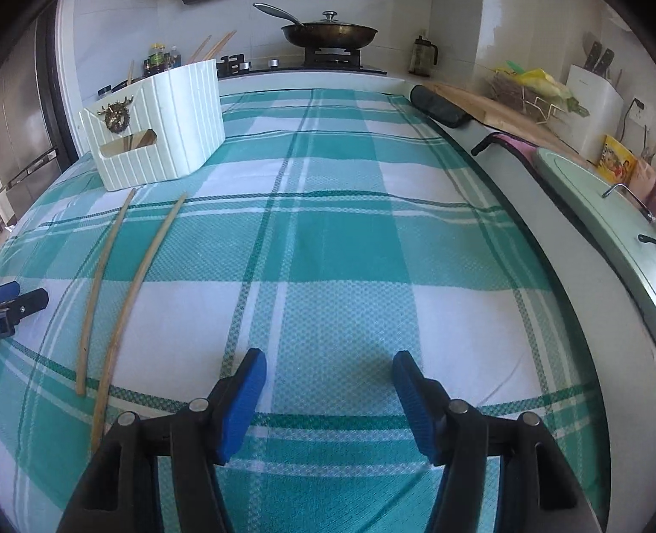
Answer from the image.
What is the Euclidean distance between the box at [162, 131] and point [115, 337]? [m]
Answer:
0.201 meters
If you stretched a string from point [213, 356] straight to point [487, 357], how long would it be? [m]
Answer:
0.145 meters
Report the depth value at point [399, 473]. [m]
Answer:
0.082 meters
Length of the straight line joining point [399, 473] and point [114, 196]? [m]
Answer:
0.370 meters
